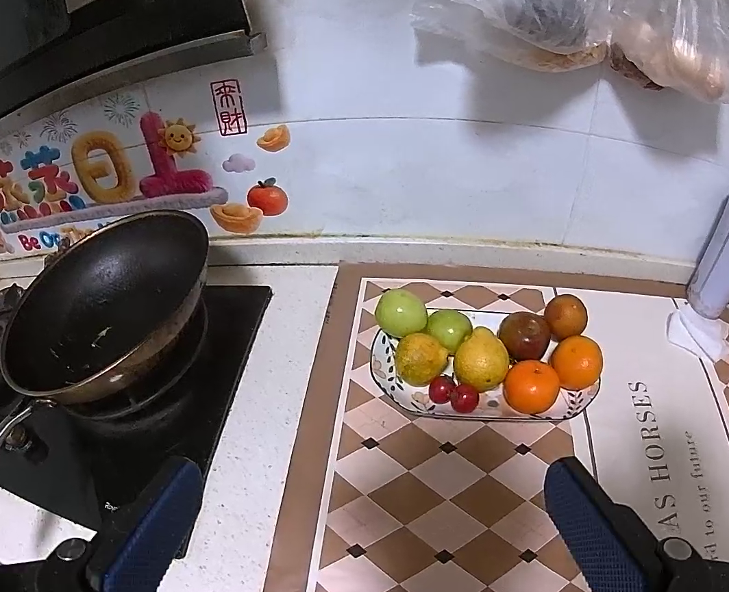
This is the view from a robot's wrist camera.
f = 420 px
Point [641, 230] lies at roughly 21.6 inches from the camera.
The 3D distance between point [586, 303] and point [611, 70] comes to 13.3 inches.
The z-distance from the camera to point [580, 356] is 16.5 inches.
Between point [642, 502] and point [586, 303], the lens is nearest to point [642, 502].
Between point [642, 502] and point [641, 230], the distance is 16.2 inches.
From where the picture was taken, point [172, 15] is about 13.2 inches away.
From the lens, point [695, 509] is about 12.5 inches away.
